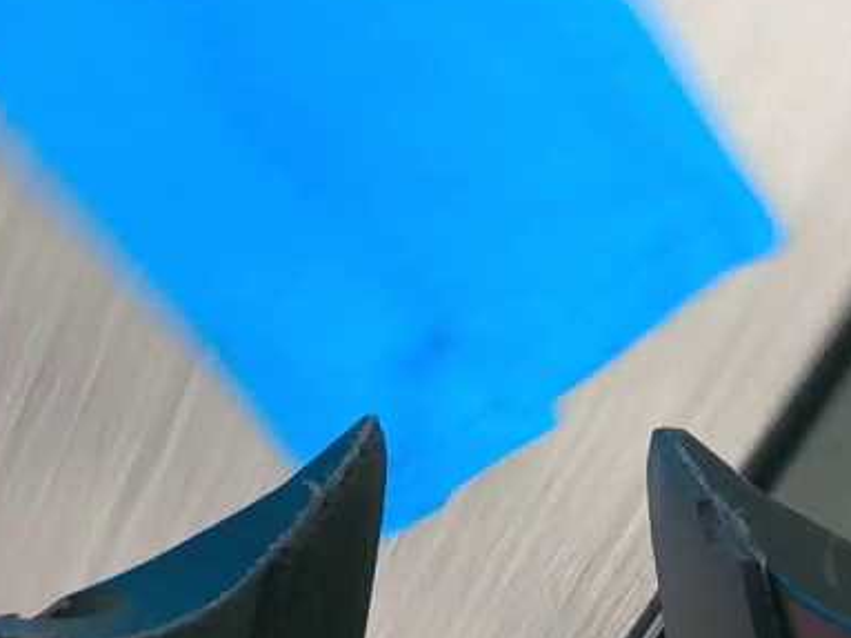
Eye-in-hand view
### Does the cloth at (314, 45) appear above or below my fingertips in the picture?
above

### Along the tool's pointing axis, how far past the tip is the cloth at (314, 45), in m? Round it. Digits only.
0.19

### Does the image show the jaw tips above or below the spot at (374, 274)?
below

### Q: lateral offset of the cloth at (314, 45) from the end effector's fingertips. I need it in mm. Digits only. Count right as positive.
-74

